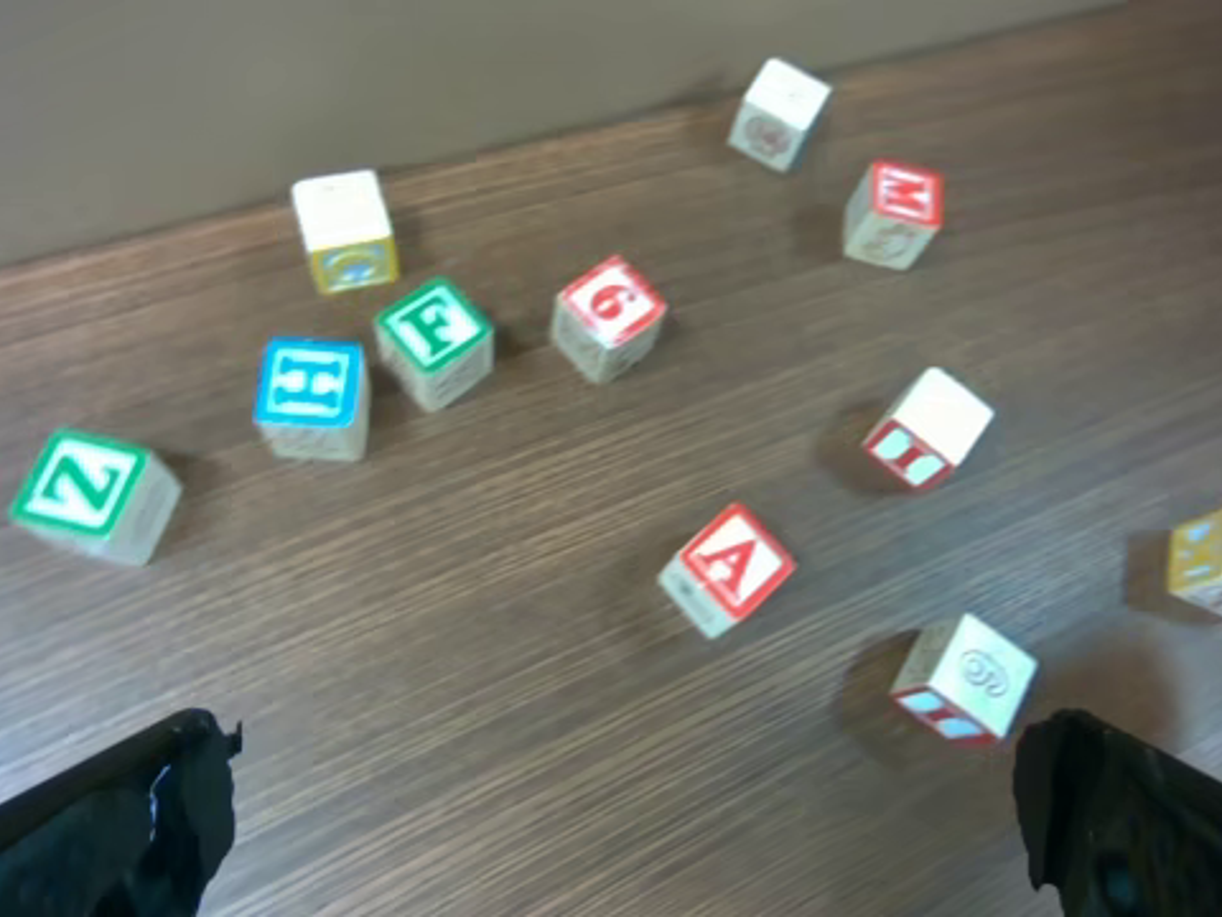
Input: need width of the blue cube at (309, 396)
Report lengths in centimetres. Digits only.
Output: 3.4
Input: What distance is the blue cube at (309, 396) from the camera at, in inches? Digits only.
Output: 10.5
